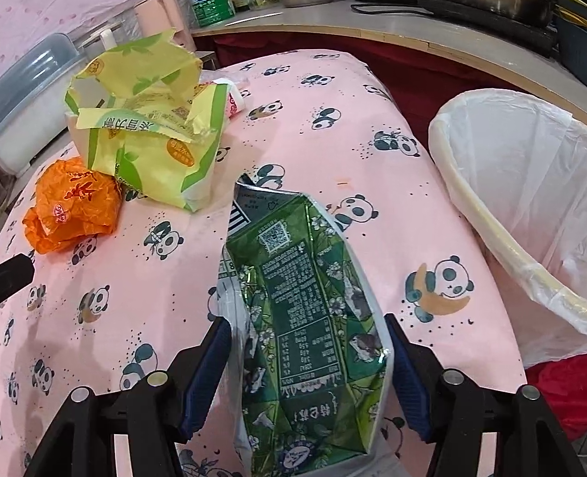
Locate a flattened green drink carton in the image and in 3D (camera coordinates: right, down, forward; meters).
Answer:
(302, 333), at (0.003, 0.036, 0.104)

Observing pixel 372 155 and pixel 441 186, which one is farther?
pixel 372 155

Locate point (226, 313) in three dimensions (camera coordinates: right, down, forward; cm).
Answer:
(-3.2, 3.5, 13.0)

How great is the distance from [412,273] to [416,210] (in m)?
0.041

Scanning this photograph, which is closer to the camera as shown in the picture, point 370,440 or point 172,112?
point 370,440

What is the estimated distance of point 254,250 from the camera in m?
0.131

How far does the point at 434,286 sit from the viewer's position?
12.0 centimetres

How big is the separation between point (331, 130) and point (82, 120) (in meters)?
0.196

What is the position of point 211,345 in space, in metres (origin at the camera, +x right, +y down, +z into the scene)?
(-0.030, 0.038, 0.094)

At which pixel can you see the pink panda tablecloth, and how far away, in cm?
[128, 291], 16.3 cm

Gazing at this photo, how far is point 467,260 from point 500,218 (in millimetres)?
271

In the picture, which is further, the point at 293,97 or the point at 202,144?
the point at 293,97

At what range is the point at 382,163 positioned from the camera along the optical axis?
178 millimetres

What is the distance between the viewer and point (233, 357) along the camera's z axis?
0.376ft

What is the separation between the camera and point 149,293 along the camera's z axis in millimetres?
158

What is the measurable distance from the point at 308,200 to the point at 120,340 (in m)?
0.138

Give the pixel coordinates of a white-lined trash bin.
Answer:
(550, 218)

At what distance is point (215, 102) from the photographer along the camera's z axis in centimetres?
16.3

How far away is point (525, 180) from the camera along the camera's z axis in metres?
0.255

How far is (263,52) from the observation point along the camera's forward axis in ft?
1.992
